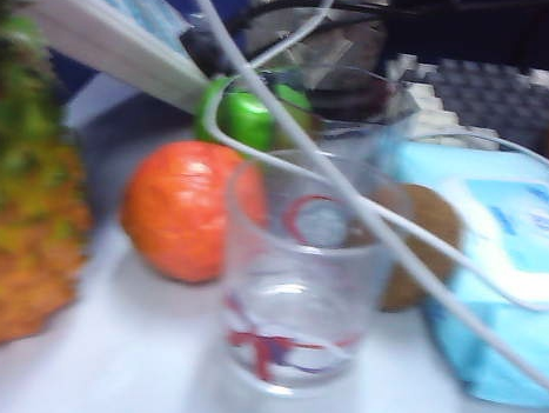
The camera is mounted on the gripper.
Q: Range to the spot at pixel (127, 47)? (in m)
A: The camera is 0.312m from the spot at pixel (127, 47).
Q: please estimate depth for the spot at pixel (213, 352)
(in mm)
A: Around 267mm.
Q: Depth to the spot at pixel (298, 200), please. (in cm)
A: 26.0cm.
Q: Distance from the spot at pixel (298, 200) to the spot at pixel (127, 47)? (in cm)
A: It comes to 13.9cm.
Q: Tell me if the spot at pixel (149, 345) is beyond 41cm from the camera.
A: Nope.
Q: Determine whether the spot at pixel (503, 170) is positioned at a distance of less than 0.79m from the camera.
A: Yep.
